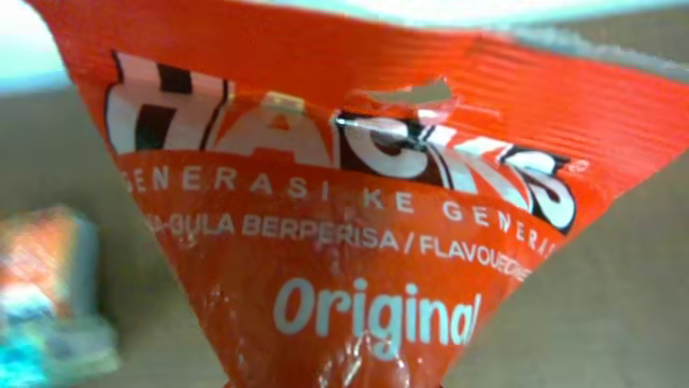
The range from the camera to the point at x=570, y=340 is 7.3in.
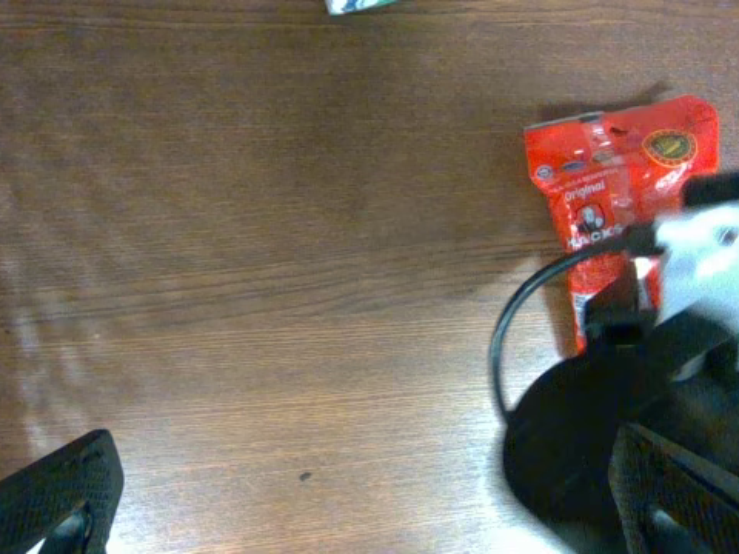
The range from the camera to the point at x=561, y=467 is 5.1in.
